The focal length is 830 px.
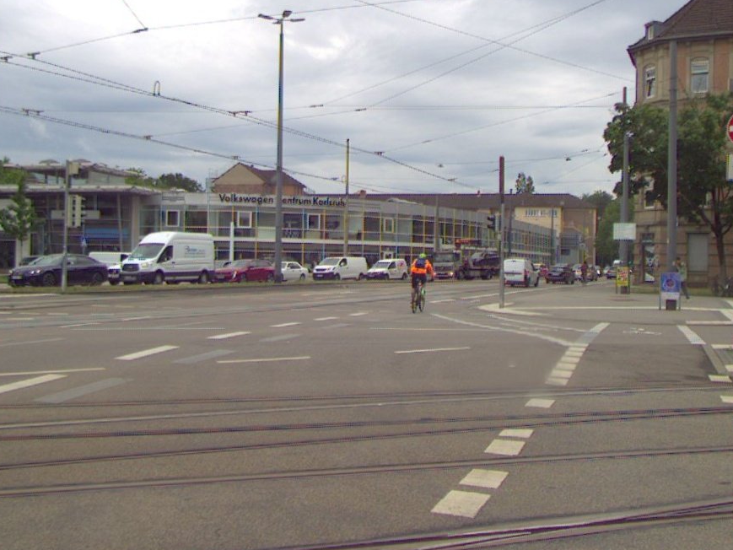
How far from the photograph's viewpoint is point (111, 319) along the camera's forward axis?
16.9m

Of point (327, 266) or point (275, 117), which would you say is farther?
point (327, 266)

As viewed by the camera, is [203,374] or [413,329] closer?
[203,374]

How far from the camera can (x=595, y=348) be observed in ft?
42.7

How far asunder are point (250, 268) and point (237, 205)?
94.1 ft

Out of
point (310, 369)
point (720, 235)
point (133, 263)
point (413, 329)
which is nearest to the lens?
point (310, 369)

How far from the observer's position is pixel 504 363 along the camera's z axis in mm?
11348

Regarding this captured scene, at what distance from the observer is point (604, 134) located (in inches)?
1853

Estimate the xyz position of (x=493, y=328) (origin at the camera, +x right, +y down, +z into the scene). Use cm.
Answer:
(240, 98, 1610)

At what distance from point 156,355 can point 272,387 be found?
2831 millimetres

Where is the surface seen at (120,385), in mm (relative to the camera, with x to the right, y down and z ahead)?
(-2617, 1130, 8714)

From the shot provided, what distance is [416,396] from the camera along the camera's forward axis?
8.89 m

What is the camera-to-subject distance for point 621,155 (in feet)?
134

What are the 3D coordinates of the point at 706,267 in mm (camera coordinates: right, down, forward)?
(21255, -481, 53537)

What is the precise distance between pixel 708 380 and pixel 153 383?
6.69m

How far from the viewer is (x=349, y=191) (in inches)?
3126

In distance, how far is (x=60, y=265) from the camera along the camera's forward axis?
29812 mm

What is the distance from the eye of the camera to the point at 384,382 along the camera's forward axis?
9547mm

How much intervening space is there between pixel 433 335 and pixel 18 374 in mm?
7306

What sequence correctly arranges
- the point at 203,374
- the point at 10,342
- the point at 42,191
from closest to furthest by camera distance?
the point at 203,374 → the point at 10,342 → the point at 42,191

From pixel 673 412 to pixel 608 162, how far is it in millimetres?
40871

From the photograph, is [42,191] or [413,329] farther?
[42,191]

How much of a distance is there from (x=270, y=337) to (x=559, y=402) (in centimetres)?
590
